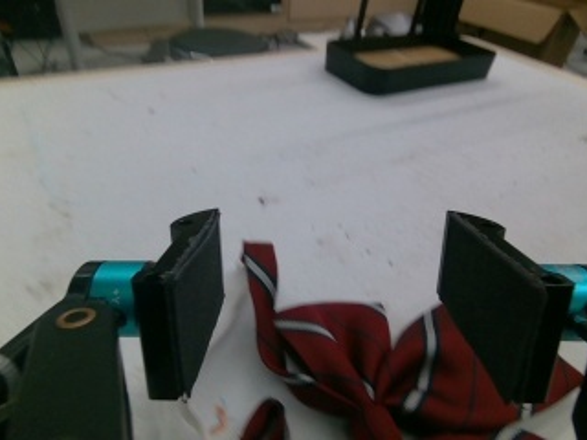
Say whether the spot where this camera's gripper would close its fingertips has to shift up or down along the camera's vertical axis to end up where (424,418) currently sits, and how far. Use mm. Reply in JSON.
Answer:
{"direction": "down", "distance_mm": 65}

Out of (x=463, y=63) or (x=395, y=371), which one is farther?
(x=463, y=63)

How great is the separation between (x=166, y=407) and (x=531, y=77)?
0.560m

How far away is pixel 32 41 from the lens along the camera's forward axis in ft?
6.752

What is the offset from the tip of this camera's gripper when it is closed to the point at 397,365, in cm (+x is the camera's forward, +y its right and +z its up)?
(4.1, 3.1, -4.9)

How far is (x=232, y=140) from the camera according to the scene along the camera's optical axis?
1.030 ft

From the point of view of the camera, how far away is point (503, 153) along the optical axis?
33.9 cm

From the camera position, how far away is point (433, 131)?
0.358m

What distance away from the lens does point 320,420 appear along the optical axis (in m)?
0.152

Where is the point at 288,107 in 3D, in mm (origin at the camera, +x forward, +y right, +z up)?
(370, -4, 105)

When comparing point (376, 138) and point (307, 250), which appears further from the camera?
point (376, 138)

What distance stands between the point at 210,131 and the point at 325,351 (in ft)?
0.721

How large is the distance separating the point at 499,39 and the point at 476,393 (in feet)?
6.883

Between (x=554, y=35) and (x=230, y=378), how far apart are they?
6.816ft

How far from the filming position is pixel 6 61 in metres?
1.332

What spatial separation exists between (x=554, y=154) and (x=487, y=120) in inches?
2.84

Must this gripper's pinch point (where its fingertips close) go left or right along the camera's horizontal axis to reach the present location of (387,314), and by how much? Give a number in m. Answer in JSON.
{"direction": "right", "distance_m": 0.037}

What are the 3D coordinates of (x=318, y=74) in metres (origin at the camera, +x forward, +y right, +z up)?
(0.444, 0.028, 0.163)

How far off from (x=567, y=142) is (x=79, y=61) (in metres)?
1.792

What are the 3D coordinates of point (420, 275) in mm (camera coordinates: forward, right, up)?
(217, 70, -30)

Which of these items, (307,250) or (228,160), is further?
(228,160)

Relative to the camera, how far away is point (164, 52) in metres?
2.151

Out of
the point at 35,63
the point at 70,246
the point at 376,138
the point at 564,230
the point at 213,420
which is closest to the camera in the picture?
the point at 213,420

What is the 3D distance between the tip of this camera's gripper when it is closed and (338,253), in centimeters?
11.3

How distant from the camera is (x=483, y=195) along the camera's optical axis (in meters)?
0.284

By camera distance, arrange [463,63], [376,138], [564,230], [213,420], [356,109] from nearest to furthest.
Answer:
[213,420] < [564,230] < [376,138] < [356,109] < [463,63]

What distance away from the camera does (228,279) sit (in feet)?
0.665
